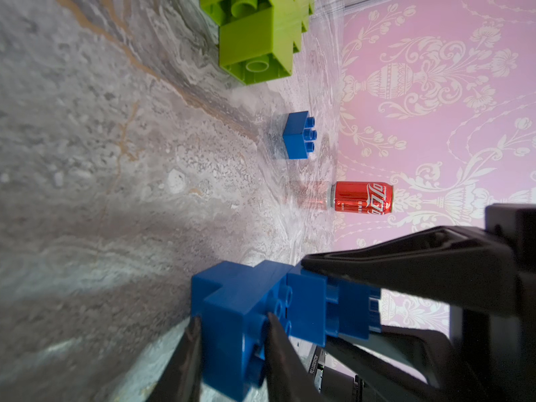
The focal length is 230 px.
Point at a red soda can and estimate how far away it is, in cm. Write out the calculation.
Pixel: (362, 197)
Edges: (361, 213), (362, 182)
Span in pixels = √((362 − 361)² + (213 − 182)²) = 31 px
True span ≈ 6.2 cm
Depth = focal length × true span ÷ span in pixels = 230 × 6.2 ÷ 31 = 46.0 cm
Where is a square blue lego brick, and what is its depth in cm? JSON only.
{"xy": [300, 134], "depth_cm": 21.1}
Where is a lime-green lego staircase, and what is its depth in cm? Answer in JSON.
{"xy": [262, 27], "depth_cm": 10.9}
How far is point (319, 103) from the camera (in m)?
0.352
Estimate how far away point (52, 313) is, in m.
0.063
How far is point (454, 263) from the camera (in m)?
0.083
